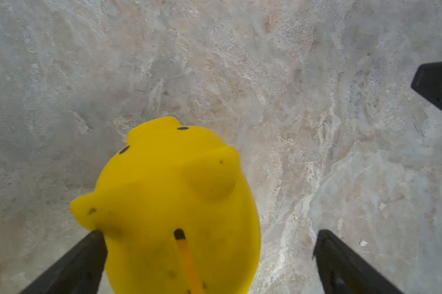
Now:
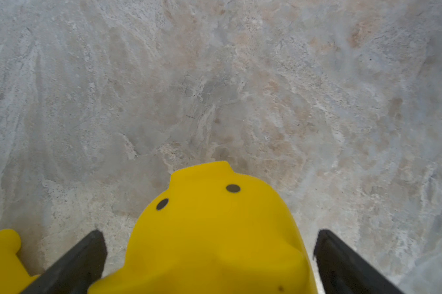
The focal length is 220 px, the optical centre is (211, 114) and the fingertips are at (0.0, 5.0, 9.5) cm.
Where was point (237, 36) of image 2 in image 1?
[178, 22]
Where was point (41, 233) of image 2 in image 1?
out of view
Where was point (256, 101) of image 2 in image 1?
[197, 75]
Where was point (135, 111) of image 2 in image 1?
[85, 89]
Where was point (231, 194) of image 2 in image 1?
[181, 131]
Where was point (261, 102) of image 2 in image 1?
[201, 75]
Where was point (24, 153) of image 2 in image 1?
out of view
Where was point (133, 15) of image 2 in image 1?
[77, 0]
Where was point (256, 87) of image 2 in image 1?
[196, 63]
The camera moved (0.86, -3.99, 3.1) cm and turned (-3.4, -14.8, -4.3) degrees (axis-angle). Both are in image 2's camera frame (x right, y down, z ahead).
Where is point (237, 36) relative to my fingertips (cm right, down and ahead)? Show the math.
Same point in image 1: (178, 22)
Lens distortion: small, but non-square pixels can throw off triangulation
Estimated depth ≈ 19.9 cm
Right of the camera ≈ 2.3 cm
Down from the camera ≈ -6.6 cm
Offset = (right, down, depth) - fingertips = (2.3, -6.6, 19.9) - (0.0, 5.0, 9.5) = (2.3, -11.6, 10.4) cm
Between the fingers? no
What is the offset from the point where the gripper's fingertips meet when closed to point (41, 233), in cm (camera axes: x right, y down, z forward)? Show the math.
Same point in image 1: out of view, so can't triangulate
Estimated depth ≈ 19.1 cm
Right of the camera ≈ -14.9 cm
Down from the camera ≈ 9.8 cm
Offset = (right, down, depth) - fingertips = (-14.9, 9.8, 19.1) - (0.0, 5.0, 9.5) = (-14.9, 4.8, 9.6) cm
Between the fingers? no
